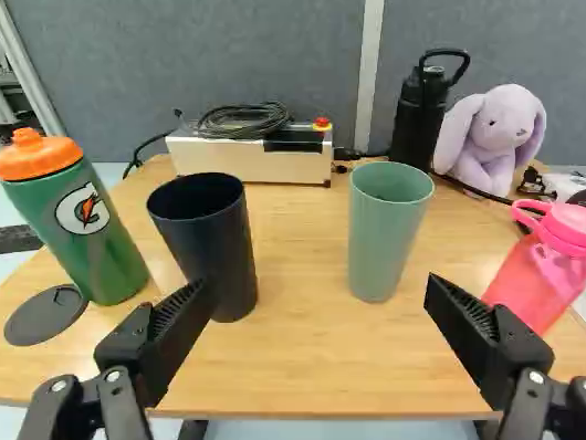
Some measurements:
Which vertical edge of the picture, right or left, is nearest to the plush rabbit? -> right
If this camera image were flipped horizontally once, which side of the pale green cup would the plush rabbit be on: right or left? -> left
Coming at the pale green cup from the side opposite the black tumbler: is that the left or right in the camera image? -> right
If a fog effect that thickens with distance were added to this image, which of the plush rabbit or the translucent pink bottle at (x=547, y=269) would look more washed out? -> the plush rabbit
Suppose a light puff of air blows the black bottle at (x=425, y=91) slightly toward the camera's right. Do the black bottle at (x=425, y=91) and the black tumbler end up closer together or further apart? -> further apart
Scanning the photo bottom row first and moving up, which gets encountered earlier, the translucent pink bottle at (x=547, y=269) or the pale green cup? -> the translucent pink bottle
